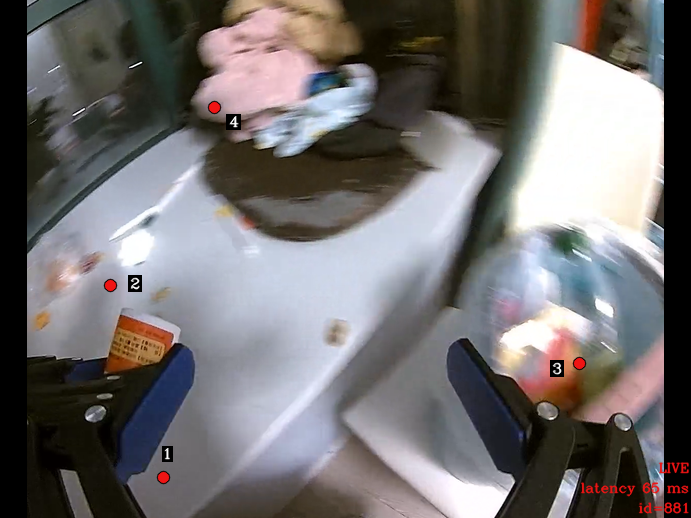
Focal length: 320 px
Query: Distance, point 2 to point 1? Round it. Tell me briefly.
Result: approx 32 centimeters
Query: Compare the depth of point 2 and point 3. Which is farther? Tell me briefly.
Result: It's point 2.
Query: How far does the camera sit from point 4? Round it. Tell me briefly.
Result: Looks like 48 centimeters.
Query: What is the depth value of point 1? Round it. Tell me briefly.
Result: Estimated at 22 centimeters.
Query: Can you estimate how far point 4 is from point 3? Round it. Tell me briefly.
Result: Somewhere around 64 centimeters.
